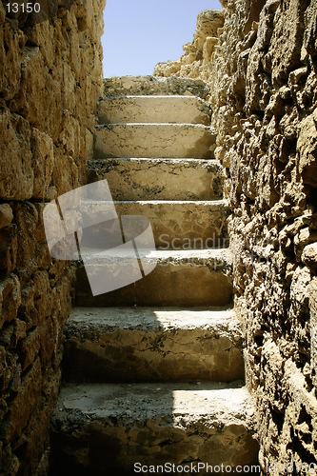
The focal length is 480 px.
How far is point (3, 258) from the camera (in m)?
1.554
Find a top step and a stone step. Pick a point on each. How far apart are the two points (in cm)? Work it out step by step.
Top step: pixel (155, 87), depth ≈ 389.9 cm
Stone step: pixel (151, 344), depth ≈ 218.3 cm
Gap across the image ≈ 171.1 cm
Depth gap = 389.9 − 218.3 = 171.6 cm
Distance = √(gap across the image² + depth gap²) = √(171.1² + 171.6²) = 242.3 cm
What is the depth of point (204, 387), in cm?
213.1
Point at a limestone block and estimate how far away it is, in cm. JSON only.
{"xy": [152, 425], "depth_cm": 192.2}
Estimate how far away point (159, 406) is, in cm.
199.3
